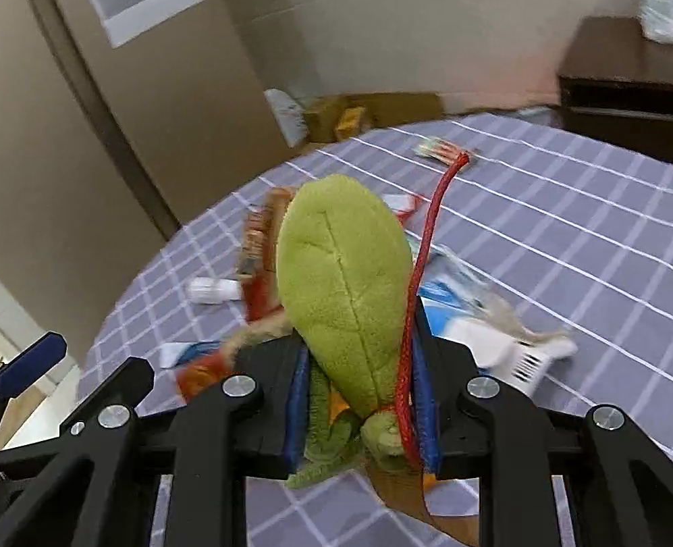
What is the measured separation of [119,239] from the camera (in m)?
0.918

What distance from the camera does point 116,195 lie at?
881mm

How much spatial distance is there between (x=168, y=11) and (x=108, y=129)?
332 mm

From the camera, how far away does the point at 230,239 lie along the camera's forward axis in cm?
43.8

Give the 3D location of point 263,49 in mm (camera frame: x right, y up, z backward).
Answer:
(-312, 901, -1510)

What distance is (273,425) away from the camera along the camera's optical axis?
7.9cm

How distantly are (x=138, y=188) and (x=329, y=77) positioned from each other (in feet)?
2.814

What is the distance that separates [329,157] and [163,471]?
0.450 metres

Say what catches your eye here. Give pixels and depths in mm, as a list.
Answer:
- fuzzy green leaf-shaped plush toy [343,288]: 99 mm

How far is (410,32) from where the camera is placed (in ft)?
3.592

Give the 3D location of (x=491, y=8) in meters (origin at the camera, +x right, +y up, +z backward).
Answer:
(0.411, 0.690, -0.885)

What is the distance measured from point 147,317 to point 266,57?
1478mm

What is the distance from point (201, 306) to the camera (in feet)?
1.231

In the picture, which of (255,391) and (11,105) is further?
(11,105)

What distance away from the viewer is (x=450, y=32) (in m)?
1.017

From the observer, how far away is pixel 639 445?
58 millimetres

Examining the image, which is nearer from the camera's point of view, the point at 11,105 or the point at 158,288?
the point at 158,288

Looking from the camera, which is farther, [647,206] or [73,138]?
[73,138]
